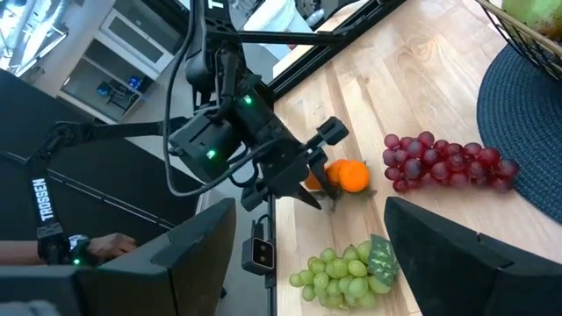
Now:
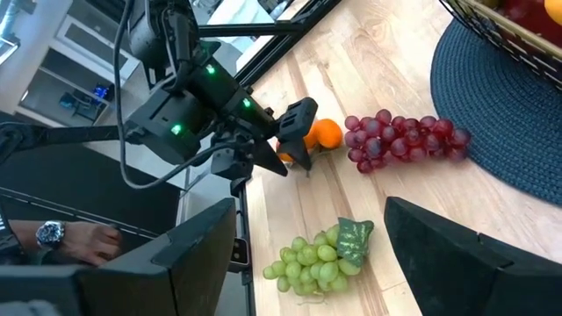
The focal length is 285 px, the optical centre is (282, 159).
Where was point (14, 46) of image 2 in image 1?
[63, 35]
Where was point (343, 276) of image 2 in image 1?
[372, 293]
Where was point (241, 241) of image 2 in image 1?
[267, 245]
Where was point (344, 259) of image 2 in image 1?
[375, 276]
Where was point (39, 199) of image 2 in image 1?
[73, 181]
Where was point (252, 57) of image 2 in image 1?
[289, 65]
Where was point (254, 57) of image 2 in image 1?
[291, 65]
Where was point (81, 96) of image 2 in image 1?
[117, 85]
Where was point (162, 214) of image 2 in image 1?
[182, 207]
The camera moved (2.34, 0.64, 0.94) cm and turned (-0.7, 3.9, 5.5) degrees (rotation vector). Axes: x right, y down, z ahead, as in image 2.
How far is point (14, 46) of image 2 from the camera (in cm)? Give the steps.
Match in image 1: (63, 35)
Lens distortion: small
Without the rotation = (63, 35) rotated by (0.7, -3.9, -5.5) degrees = (17, 47)
Shift in x = 17 - 14 = 3 px, too small to triangulate
Estimated depth ≈ 445.7 cm
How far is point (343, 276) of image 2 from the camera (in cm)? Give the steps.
Match in image 1: (372, 293)
Lens distortion: small
Without the rotation = (372, 293) rotated by (0.7, -3.9, -5.5) degrees = (363, 278)
Shift in x = 363 - 343 = 20 px
Pixels from centre = 363 - 282 = 81 px
Depth = (focal length · move right - pixels from centre · move ahead) / shift = (285 · 2.34 - 81 · 0.94) / 20 = (666.9 - 76.14) / 20 = 590.76 / 20 = 29.5 cm
